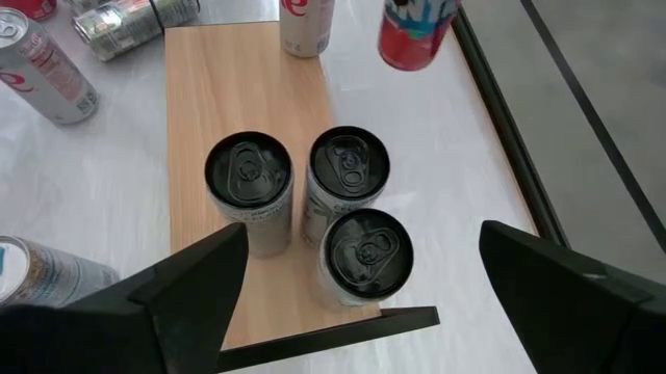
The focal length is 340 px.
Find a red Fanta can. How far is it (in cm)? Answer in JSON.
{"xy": [417, 19], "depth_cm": 28.8}
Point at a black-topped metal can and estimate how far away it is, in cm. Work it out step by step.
Position in the image: (366, 250)
Edges: (319, 257), (413, 257)
Size in the image = 413 - 319 = 94 px
Actual size: about 5.6 cm
Distance from the camera = focal length * actual size / size in the image = 340 * 5.6 / 94 = 20.3 cm
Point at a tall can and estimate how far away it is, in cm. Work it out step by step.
Position in the image: (306, 15)
Edges: (280, 28), (330, 28)
Size in the image = 330 - 280 = 50 px
Actual size: about 6.1 cm
Distance from the camera = focal length * actual size / size in the image = 340 * 6.1 / 50 = 41.5 cm
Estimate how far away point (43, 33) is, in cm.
34.0
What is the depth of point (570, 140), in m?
1.633
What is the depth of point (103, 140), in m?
0.418
